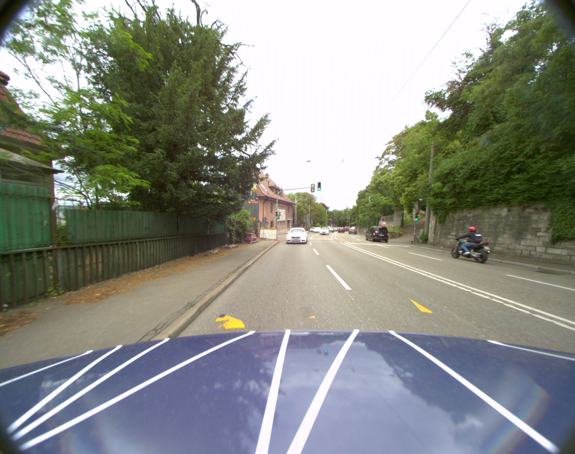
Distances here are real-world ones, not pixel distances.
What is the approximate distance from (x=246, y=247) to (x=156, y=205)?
23.4 ft

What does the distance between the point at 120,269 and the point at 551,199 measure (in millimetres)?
17104

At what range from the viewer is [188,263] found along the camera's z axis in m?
7.82

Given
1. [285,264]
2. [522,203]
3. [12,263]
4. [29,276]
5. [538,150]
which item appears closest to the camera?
[12,263]

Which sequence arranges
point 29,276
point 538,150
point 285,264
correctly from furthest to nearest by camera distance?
point 538,150 → point 285,264 → point 29,276

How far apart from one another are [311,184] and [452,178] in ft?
40.3

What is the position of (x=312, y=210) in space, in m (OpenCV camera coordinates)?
(8.28, -6.79, 71.29)

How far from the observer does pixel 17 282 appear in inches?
128

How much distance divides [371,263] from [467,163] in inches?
444

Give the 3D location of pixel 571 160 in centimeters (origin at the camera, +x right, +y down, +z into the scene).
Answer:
(1078, -263, 770)

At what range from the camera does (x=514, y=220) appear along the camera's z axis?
11.0 meters

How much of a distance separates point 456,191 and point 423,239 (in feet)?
23.1

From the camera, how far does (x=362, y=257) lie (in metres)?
9.93

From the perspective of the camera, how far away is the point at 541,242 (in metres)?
9.65

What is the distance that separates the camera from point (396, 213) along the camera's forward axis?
31.9 meters

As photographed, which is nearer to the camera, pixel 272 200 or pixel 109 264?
pixel 109 264

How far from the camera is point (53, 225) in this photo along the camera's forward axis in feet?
12.3

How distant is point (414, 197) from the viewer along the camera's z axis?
88.2 feet

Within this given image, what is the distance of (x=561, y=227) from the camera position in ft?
28.6

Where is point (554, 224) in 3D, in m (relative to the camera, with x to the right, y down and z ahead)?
(11.82, -0.20, 8.98)

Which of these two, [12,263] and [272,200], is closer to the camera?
[12,263]

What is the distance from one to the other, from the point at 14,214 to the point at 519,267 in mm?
15280

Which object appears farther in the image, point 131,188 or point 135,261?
point 135,261
